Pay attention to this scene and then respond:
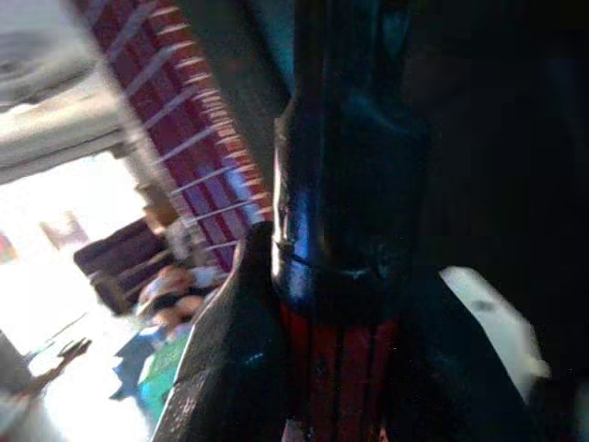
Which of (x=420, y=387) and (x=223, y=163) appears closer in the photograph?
(x=420, y=387)

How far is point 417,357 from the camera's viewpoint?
5.6cm

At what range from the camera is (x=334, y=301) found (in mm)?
58

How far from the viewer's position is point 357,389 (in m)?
0.063

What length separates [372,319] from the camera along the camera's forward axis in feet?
0.191

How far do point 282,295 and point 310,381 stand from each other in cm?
1.6

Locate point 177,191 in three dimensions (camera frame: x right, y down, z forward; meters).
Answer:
(-0.189, -0.044, 0.594)

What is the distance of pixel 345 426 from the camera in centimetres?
6.7

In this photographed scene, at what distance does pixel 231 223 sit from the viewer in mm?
552

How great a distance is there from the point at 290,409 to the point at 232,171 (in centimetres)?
45.8

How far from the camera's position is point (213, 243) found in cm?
60.1

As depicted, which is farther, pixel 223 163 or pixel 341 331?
pixel 223 163

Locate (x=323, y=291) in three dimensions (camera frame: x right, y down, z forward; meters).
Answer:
(0.004, 0.011, 0.057)

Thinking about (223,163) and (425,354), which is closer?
(425,354)

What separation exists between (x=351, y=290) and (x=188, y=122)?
0.504 metres

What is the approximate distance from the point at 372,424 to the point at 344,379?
1.2 centimetres

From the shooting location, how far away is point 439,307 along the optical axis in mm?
62

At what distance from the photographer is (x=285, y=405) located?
0.063m

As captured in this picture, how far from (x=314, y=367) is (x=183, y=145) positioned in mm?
521

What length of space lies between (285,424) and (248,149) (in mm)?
447

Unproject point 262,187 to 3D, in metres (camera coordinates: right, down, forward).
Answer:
(-0.045, -0.042, 0.491)
